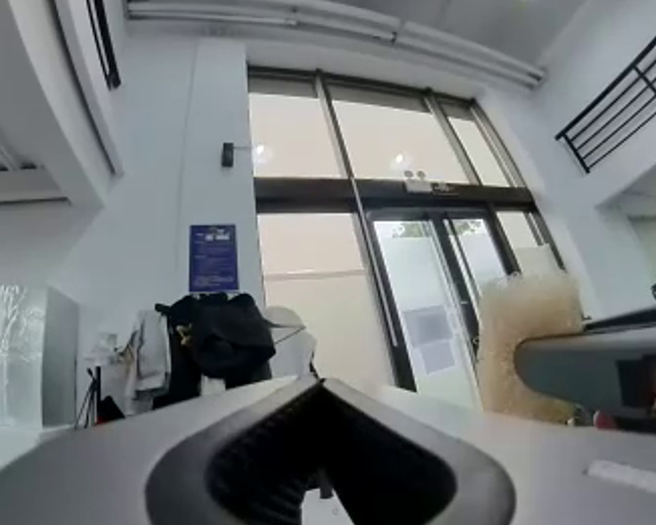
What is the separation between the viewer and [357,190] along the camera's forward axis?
9.092 ft

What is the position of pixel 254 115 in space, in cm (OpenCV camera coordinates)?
(-78.3, -156.9, 294.0)

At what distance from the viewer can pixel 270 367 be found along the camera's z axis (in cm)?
150.0

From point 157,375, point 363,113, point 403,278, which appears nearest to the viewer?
point 157,375

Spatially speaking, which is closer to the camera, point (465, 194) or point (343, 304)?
point (343, 304)

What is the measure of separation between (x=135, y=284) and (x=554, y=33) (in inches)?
278.47

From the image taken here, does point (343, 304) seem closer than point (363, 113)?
Yes

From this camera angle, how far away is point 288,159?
281.6 centimetres

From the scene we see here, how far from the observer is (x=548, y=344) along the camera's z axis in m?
0.123

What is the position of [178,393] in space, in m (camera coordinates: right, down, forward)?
(-0.625, 0.568, 1.162)

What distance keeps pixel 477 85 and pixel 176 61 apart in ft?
14.767

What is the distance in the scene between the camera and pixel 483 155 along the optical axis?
3927 mm

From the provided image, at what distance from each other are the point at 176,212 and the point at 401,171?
237.3 cm

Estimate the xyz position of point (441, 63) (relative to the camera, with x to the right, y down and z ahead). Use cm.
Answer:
(176.7, -297.3, 386.6)

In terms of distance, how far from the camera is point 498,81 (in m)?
4.286

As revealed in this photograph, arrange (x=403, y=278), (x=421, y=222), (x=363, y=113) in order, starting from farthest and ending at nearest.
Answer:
(x=363, y=113)
(x=421, y=222)
(x=403, y=278)

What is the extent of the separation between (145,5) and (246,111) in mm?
1891

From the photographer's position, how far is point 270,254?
2422 mm

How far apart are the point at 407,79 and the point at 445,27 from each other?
108.6 centimetres

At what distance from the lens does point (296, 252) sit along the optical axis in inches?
98.35

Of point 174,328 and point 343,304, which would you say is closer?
point 174,328

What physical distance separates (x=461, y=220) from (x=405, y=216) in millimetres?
736

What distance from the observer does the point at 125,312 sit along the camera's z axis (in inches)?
53.29
